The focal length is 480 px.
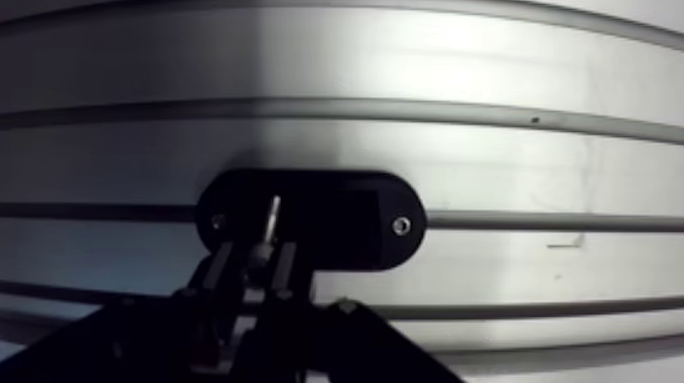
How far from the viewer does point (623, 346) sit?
238mm

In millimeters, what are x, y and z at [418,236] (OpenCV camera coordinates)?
(34, 20, 209)

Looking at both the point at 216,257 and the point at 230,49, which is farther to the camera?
the point at 230,49

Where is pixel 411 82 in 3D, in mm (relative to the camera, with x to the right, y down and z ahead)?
(30, -47, 203)

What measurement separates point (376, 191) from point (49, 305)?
20.0 centimetres

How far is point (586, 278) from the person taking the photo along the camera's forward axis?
0.745 ft

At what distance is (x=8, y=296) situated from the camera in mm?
237

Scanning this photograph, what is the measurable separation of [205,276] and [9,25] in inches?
7.09

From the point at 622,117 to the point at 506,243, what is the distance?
0.087 m

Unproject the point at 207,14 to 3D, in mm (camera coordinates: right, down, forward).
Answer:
(-59, -79, 196)

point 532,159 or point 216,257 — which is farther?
point 532,159

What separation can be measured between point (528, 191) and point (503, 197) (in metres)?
0.013

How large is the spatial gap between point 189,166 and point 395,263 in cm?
10.4

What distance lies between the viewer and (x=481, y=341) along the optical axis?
23.9cm

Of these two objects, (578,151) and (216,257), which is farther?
(578,151)

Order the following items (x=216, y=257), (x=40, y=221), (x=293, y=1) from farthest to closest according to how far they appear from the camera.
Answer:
(x=40, y=221)
(x=293, y=1)
(x=216, y=257)

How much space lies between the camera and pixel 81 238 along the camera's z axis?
0.225m

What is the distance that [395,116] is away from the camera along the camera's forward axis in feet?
0.695

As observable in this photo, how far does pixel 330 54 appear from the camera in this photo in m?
0.201

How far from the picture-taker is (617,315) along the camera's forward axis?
23.4 centimetres

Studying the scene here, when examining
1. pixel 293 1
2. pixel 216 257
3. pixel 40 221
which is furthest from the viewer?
pixel 40 221

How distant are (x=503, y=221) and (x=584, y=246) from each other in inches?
1.92

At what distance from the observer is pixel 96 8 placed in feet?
0.645
